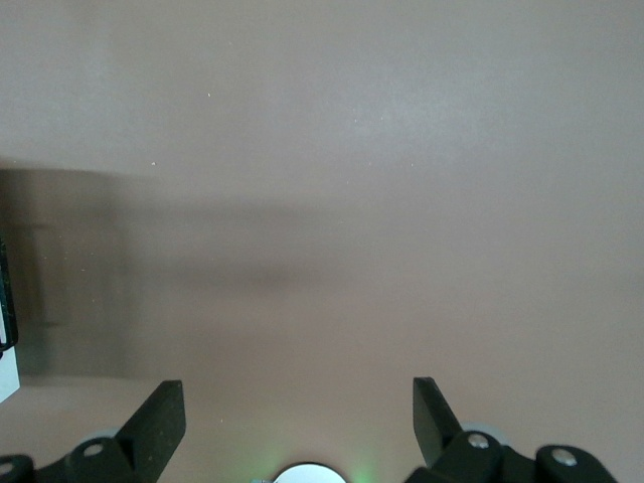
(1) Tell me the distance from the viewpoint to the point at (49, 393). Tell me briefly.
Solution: About 690 millimeters.
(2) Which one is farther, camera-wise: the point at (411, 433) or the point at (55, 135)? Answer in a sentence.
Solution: The point at (411, 433) sits farther back.
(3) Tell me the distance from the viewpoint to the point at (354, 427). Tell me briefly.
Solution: Looks like 683 millimeters.
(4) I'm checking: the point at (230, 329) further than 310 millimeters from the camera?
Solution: Yep.
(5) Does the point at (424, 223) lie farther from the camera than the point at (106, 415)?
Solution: Nope.
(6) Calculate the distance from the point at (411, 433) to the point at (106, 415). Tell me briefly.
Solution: roughly 548 millimeters
